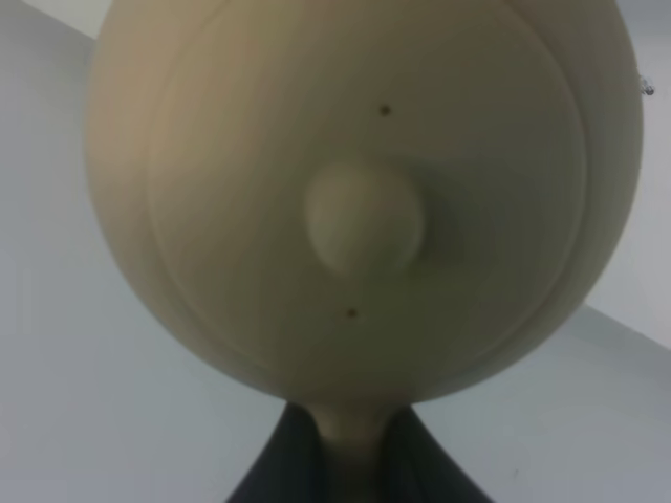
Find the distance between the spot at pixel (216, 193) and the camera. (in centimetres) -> 8.9 cm
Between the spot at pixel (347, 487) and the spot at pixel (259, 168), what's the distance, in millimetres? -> 54 mm
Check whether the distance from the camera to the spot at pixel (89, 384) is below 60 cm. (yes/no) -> yes
